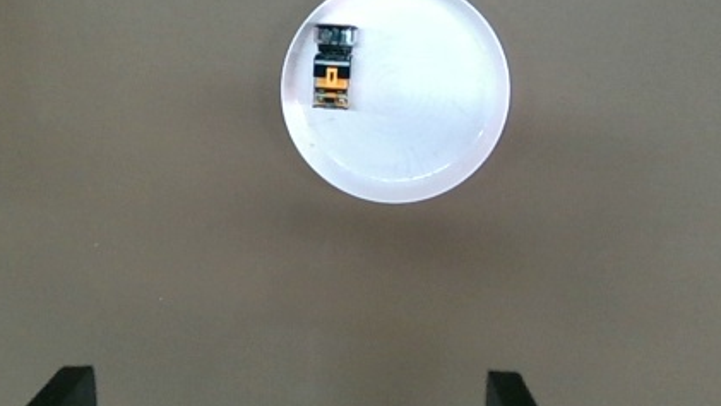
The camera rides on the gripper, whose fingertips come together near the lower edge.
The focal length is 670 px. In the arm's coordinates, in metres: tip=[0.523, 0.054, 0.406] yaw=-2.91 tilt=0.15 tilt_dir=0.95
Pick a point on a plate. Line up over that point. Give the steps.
Plate: pixel (423, 122)
Going straight down, the gripper lands at: (376, 117)
Error right in the image ≈ 0.039 m
Error up in the image ≈ -0.004 m
Image right, in the arm's axes = (cos(yaw), sin(yaw)) = (cos(-2.91), sin(-2.91)) = (-0.973, -0.230)
Image up, in the arm's axes = (-sin(yaw), cos(yaw)) = (0.230, -0.973)
Move = error right * image right + error up * image up = 0.039 * (-0.973, -0.230) + (-0.004) * (0.230, -0.973) = (-0.039, -0.005) m
Goal = tip + move = (0.523, 0.054) + (-0.039, -0.005) = (0.484, 0.049) m
Length of the move = sqrt((-0.039)^2 + (-0.005)^2) = 0.039 m
Lined up already (within 0.02 m)? 0.039 >= 0.02, so no
